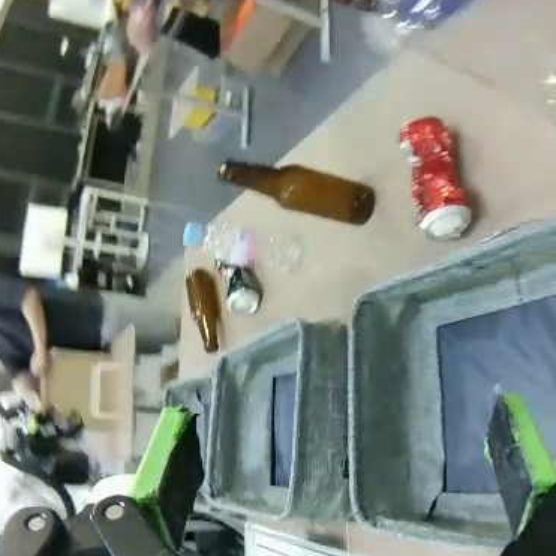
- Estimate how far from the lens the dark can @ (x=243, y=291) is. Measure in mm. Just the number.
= 890
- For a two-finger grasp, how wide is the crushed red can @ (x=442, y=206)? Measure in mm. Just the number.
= 45
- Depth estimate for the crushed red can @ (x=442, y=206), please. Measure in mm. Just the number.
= 495
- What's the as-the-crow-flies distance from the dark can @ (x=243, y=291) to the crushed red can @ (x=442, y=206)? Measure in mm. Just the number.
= 476
